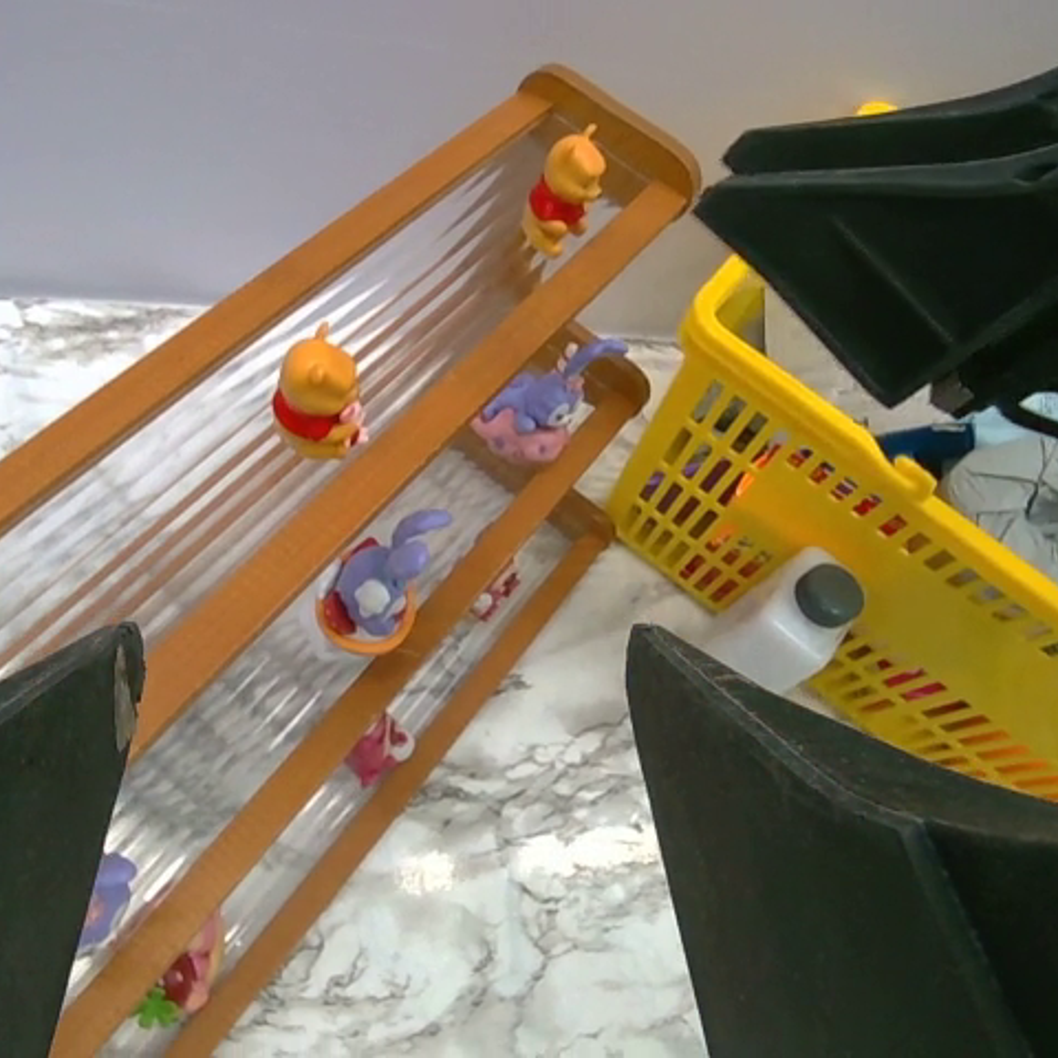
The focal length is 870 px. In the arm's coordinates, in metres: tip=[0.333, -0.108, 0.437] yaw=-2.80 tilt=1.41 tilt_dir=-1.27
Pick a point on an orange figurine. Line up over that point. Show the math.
Orange figurine: pixel (576, 166)
Going straight down, the gripper lands at: (243, 925)
Error right in the image ≈ 0.093 m
Error up in the image ≈ 0.260 m
Image right, in the arm's axes = (cos(yaw), sin(yaw)) = (cos(-2.80), sin(-2.80)) = (-0.942, -0.335)
Image up, in the arm's axes = (-sin(yaw), cos(yaw)) = (0.335, -0.942)
Move = error right × image right + error up × image up = 0.093 × (-0.942, -0.335) + 0.260 × (0.335, -0.942) = (-0.001, -0.276) m
Target = tip + move = (0.333, -0.108) + (-0.001, -0.276) = (0.332, -0.384) m
Distance to move = √((-0.001)² + (-0.276)²) = 0.276 m
Lined up before moving (within 0.02 m)? 0.276 ≥ 0.02, so no
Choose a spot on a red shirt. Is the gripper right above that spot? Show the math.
Red shirt: pixel (547, 208)
Going straight down, the gripper lands at: (243, 925)
Error right in the image ≈ 0.089 m
Error up in the image ≈ 0.258 m
Image right, in the arm's axes = (cos(yaw), sin(yaw)) = (cos(-2.80), sin(-2.80)) = (-0.942, -0.335)
Image up, in the arm's axes = (-sin(yaw), cos(yaw)) = (0.335, -0.942)
Move = error right × image right + error up × image up = 0.089 × (-0.942, -0.335) + 0.258 × (0.335, -0.942) = (0.003, -0.273) m
Target = tip + move = (0.333, -0.108) + (0.003, -0.273) = (0.336, -0.381) m
Distance to move = √(0.003² + (-0.273)²) = 0.273 m
Lined up (within 0.02 m)? 0.273 ≥ 0.02, so no
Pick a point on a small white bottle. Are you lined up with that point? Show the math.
Small white bottle: pixel (781, 633)
Going straight down, the gripper lands at: (243, 925)
Error right in the image ≈ 0.275 m
Error up in the image ≈ 0.140 m
Image right, in the arm's axes = (cos(yaw), sin(yaw)) = (cos(-2.80), sin(-2.80)) = (-0.942, -0.335)
Image up, in the arm's axes = (-sin(yaw), cos(yaw)) = (0.335, -0.942)
Move = error right × image right + error up × image up = 0.275 × (-0.942, -0.335) + 0.140 × (0.335, -0.942) = (-0.212, -0.224) m
Target = tip + move = (0.333, -0.108) + (-0.212, -0.224) = (0.121, -0.332) m
Distance to move = √((-0.212)² + (-0.224)²) = 0.308 m
Lined up (within 0.02 m)? 0.308 ≥ 0.02, so no
